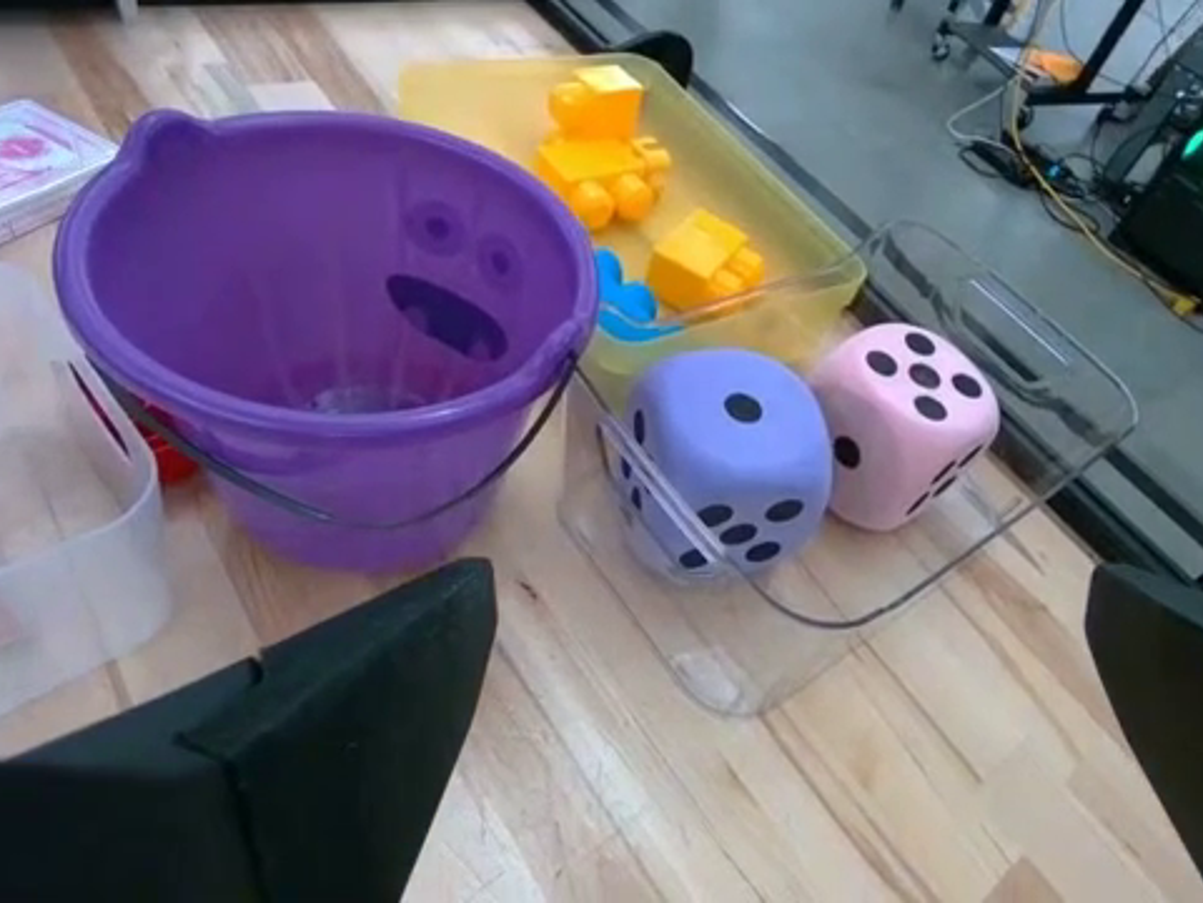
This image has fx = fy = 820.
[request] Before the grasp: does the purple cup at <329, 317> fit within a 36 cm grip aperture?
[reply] Yep.
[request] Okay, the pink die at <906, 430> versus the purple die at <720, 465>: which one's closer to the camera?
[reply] purple die
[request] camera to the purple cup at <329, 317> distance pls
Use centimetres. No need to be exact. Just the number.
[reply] 37
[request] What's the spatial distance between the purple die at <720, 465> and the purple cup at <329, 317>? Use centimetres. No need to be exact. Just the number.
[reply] 19
